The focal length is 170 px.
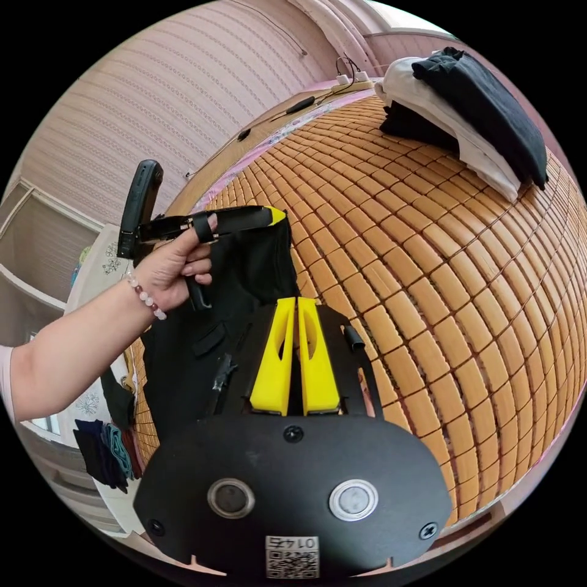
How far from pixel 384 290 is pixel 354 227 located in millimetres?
114

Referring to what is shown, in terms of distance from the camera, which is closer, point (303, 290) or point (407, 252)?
point (407, 252)

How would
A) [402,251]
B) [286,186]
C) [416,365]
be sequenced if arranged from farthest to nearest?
[286,186]
[402,251]
[416,365]

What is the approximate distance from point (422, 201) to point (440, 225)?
0.05m

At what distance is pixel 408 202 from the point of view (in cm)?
20.4

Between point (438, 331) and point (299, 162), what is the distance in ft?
1.63

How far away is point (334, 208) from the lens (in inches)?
10.78

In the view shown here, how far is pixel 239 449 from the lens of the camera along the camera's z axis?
3.9cm

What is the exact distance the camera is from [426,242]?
17.5 centimetres

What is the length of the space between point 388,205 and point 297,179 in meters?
0.24

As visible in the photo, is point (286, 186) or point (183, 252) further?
point (286, 186)

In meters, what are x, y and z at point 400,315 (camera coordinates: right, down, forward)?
(0.123, 0.019, 0.172)

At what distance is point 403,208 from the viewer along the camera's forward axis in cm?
20.5

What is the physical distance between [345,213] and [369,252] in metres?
0.09

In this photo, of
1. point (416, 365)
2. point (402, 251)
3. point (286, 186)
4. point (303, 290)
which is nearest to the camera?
point (416, 365)

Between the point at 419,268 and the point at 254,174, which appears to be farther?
the point at 254,174

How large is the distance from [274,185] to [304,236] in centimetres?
24.0

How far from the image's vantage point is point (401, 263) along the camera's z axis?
188 mm

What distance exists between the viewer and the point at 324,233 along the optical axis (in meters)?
0.27

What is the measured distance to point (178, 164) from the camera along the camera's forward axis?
4.337 feet

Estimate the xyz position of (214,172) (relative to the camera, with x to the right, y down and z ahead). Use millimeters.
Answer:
(-528, -852, 897)

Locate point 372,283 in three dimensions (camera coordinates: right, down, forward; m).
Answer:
(0.099, -0.019, 0.202)

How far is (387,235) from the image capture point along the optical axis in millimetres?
209
